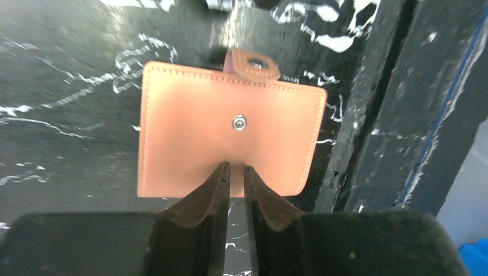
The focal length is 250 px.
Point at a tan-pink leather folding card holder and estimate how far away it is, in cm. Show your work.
Location: (232, 116)
Opposite edges: (140, 123), (320, 123)
Size in the image = 320 - 140 = 180 px
Actual size ≈ 10.6 cm
Depth = focal length · actual size / size in the image = 250 · 10.6 / 180 = 14.7 cm
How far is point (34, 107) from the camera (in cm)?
12.5
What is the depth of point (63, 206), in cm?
14.7
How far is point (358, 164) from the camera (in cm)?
20.9
